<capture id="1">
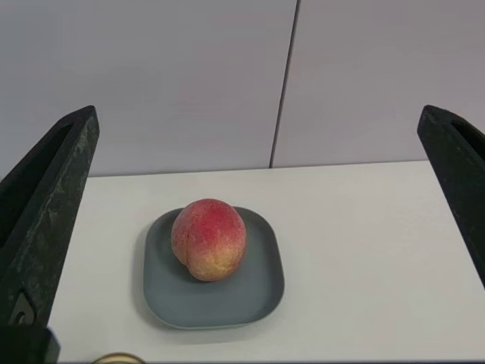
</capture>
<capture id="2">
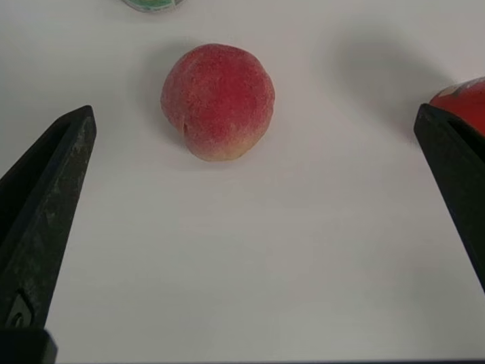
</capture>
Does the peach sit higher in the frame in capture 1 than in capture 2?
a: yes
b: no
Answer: b
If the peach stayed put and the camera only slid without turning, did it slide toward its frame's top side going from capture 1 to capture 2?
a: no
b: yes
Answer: a
